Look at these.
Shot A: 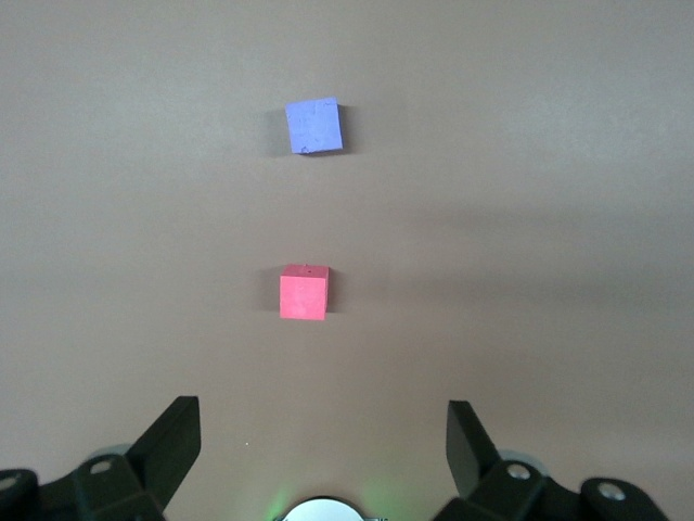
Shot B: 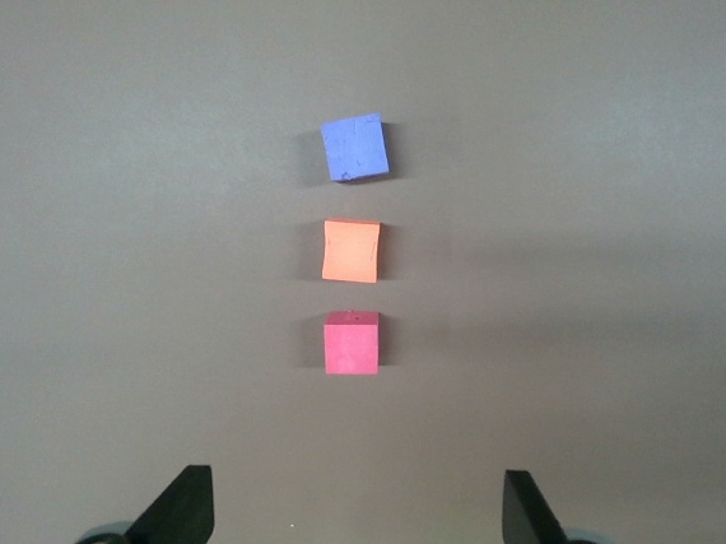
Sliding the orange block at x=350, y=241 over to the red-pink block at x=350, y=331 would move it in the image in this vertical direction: down.
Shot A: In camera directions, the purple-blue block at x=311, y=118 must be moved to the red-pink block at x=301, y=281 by 2 centimeters left, 20 centimeters down and 5 centimeters forward.
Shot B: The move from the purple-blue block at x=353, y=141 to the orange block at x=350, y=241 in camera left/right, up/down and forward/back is 0 centimeters left, 10 centimeters down and 3 centimeters forward.
